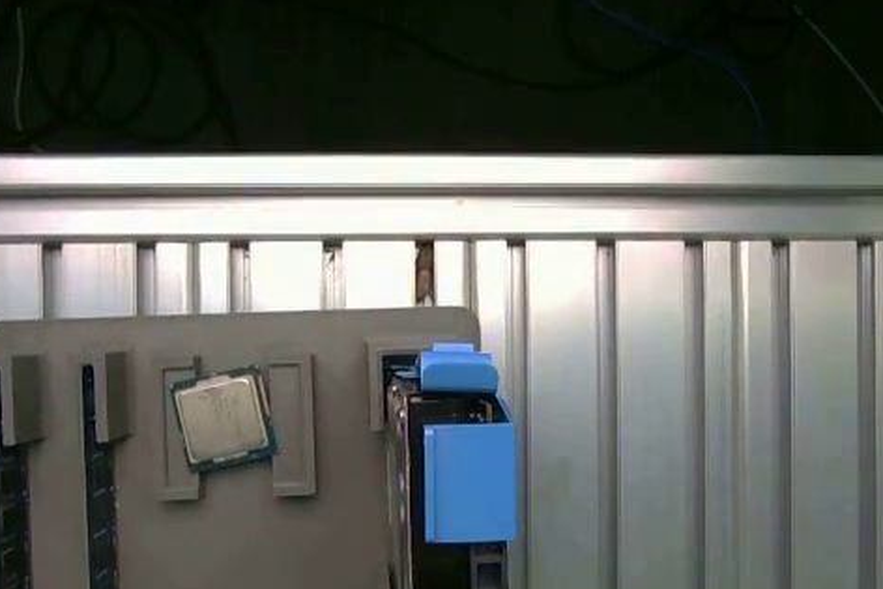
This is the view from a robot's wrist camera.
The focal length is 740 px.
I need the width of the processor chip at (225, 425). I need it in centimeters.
3.6 cm.
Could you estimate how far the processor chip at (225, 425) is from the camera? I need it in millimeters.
296 mm.
